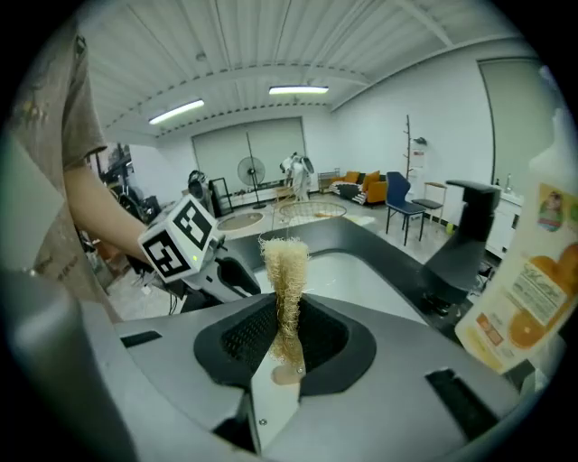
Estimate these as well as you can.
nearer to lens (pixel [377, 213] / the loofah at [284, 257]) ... the loofah at [284, 257]
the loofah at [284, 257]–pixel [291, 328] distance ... 6 centimeters
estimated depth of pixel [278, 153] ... 393 centimeters
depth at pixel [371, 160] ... 282 centimeters
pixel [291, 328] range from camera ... 9 centimeters
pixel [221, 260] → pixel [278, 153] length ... 441 centimeters
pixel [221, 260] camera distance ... 20 centimeters
